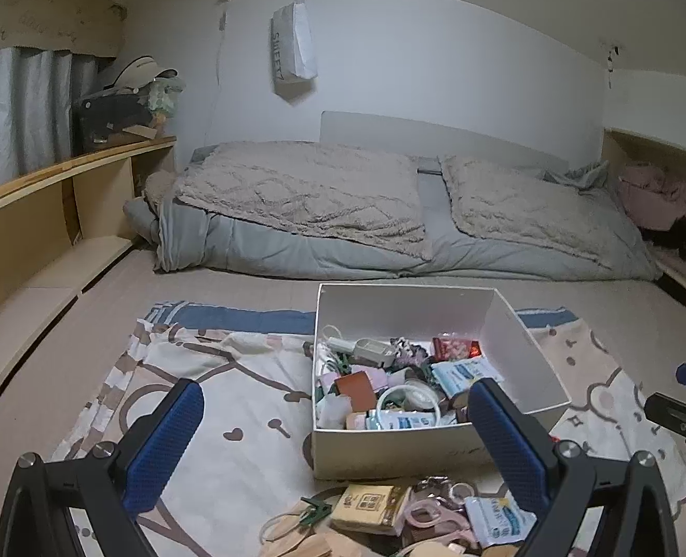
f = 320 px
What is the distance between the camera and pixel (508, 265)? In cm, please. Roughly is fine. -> 87 cm
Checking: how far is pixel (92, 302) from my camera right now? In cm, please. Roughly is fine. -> 55 cm
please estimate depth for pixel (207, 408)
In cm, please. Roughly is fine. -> 39 cm
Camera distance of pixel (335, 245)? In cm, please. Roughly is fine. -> 80 cm
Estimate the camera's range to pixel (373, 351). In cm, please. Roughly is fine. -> 47 cm
